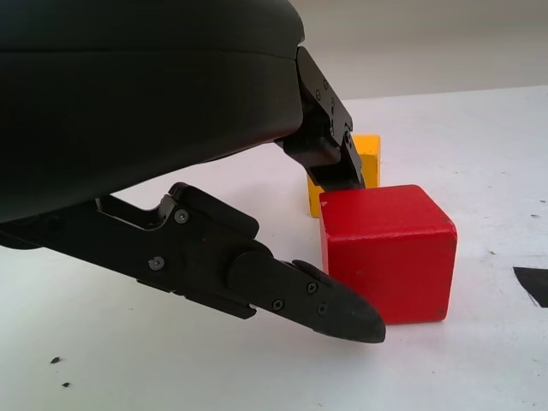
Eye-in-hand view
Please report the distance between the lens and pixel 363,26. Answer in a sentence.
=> The camera sees pixel 363,26 at a depth of 50.8 cm.
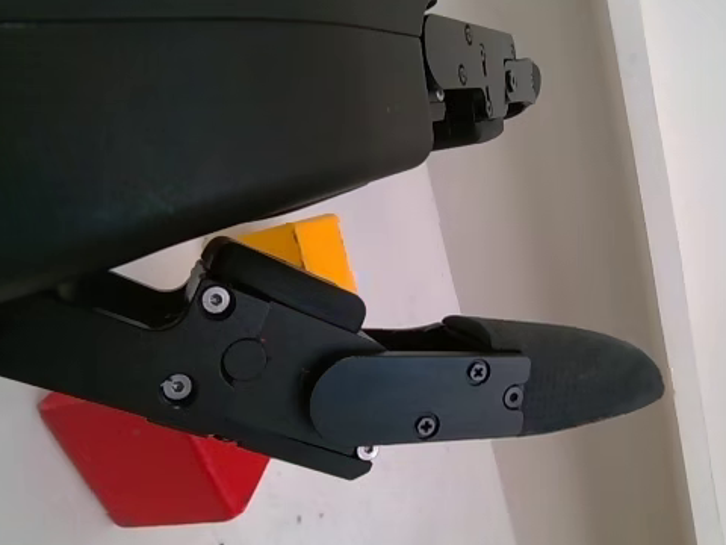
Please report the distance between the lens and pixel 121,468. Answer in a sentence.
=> The camera sees pixel 121,468 at a depth of 16.7 cm.
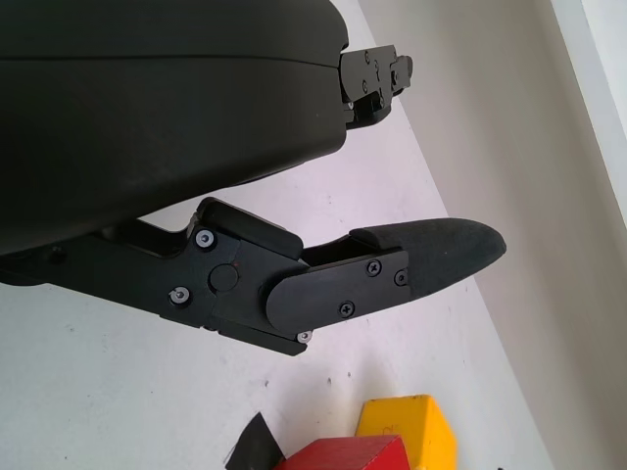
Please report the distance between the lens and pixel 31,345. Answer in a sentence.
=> The camera sees pixel 31,345 at a depth of 11.4 cm.
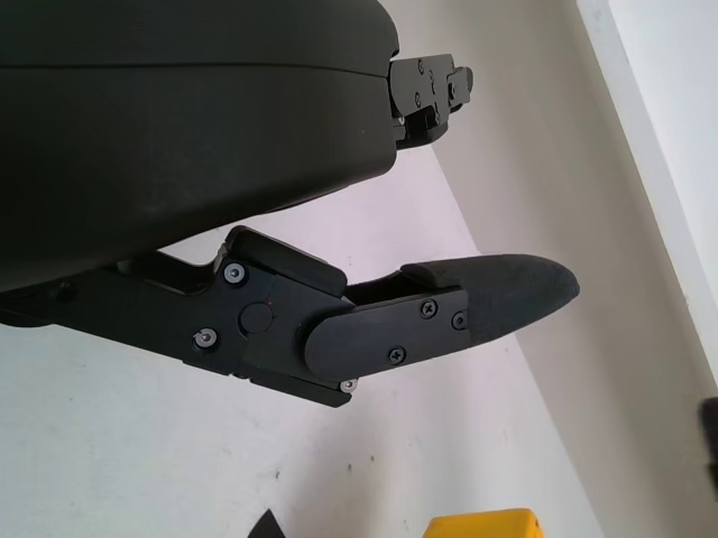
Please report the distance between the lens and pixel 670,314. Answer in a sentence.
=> The camera sees pixel 670,314 at a depth of 62.5 cm.
